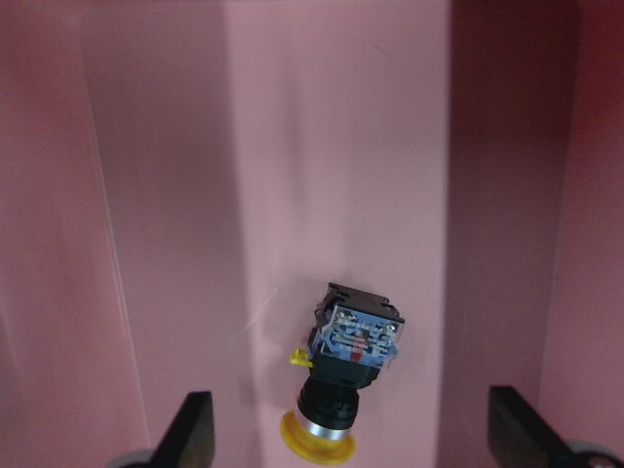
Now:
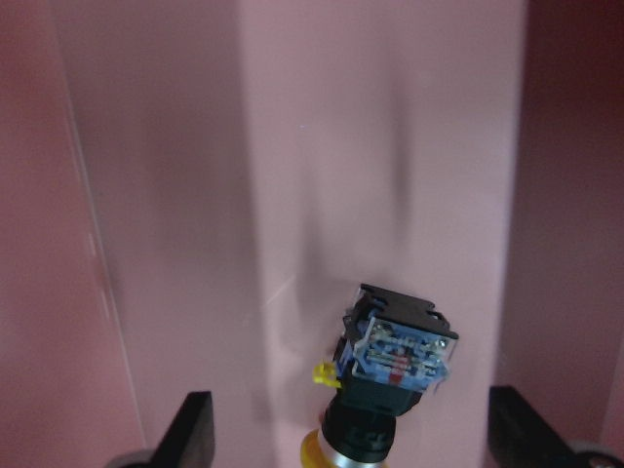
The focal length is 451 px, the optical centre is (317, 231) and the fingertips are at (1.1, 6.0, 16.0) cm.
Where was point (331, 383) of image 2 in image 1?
[305, 363]
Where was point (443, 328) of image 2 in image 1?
[393, 314]
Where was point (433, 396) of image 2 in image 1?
[387, 372]
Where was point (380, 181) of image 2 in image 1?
[341, 199]
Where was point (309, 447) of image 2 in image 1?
[287, 421]
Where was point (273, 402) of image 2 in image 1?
[257, 386]
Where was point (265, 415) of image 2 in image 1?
[250, 398]
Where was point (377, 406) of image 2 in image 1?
[342, 380]
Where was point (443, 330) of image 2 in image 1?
[393, 316]
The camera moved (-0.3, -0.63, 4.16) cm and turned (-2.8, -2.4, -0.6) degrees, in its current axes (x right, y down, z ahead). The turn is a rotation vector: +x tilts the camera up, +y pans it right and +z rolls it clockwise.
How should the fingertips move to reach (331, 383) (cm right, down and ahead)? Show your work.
Same point in image 1: (305, 363)
Lens distortion: small
With the camera's turn undone = (305, 363) rotated by (2.8, 2.4, 0.6) degrees = (323, 339)
Parallax in y = 339 − 383 = -44 px
Pixels from centre = 339 − 231 = 108 px
Depth = (focal length × move down − pixels from centre × move ahead) ÷ parallax = (451 × (-0.63) − 108 × 4.16) ÷ (-44) = (-284.13 − 449.28) ÷ (-44) = -733.41 ÷ (-44) = 16.7 cm
Right of the camera = (x − centre x) × depth ÷ focal length = (331 − 317) × 16.7 ÷ 451 = 0.5 cm
Down from the camera = (y − centre y) × depth ÷ focal length = (383 − 231) × 16.7 ÷ 451 = 5.6 cm
From the fingertips = (right, down, depth) − fingertips = (0.5, 5.6, 16.7) − (1.1, 6.0, 16.0) = (-0.6, -0.4, 0.7) cm
Between the fingers? maybe
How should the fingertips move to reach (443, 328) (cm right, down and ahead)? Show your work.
Same point in image 1: (393, 314)
Lens distortion: small
With the camera's turn undone = (393, 314) rotated by (2.8, 2.4, 0.6) degrees = (411, 293)
Parallax in y = 293 − 328 = -35 px
Pixels from centre = 293 − 231 = 62 px
Depth = (focal length × move down − pixels from centre × move ahead) ÷ parallax = (451 × (-0.63) − 62 × 4.16) ÷ (-35) = (-284.13 − 257.92) ÷ (-35) = -542.05 ÷ (-35) = 15.5 cm
Right of the camera = (x − centre x) × depth ÷ focal length = (443 − 317) × 15.5 ÷ 451 = 4.3 cm
Down from the camera = (y − centre y) × depth ÷ focal length = (328 − 231) × 15.5 ÷ 451 = 3.3 cm
From the fingertips = (right, down, depth) − fingertips = (4.3, 3.3, 15.5) − (1.1, 6.0, 16.0) = (3.2, -2.7, -0.5) cm
Between the fingers? no
